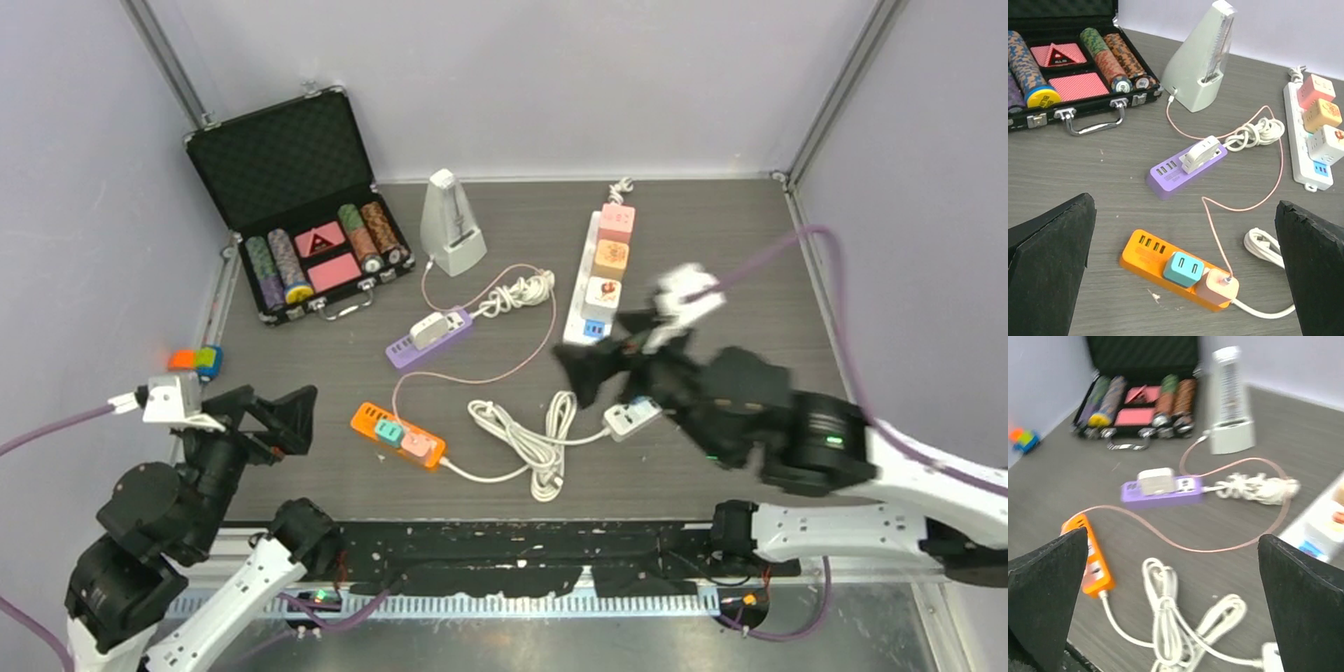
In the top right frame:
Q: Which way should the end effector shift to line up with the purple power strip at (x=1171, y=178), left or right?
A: Left.
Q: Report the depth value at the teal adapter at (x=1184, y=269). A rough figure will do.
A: Approx. 36 cm.
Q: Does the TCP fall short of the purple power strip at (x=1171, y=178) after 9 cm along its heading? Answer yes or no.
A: Yes.
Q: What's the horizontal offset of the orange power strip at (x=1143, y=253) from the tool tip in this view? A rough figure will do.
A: Left: 6 cm.
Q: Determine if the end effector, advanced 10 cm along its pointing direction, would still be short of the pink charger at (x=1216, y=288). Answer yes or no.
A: No.
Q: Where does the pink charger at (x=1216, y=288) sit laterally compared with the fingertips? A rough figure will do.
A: Right: 3 cm.
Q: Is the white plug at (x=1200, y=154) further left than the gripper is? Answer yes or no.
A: No.
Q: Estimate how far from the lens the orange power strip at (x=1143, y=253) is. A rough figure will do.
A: Approx. 40 cm.
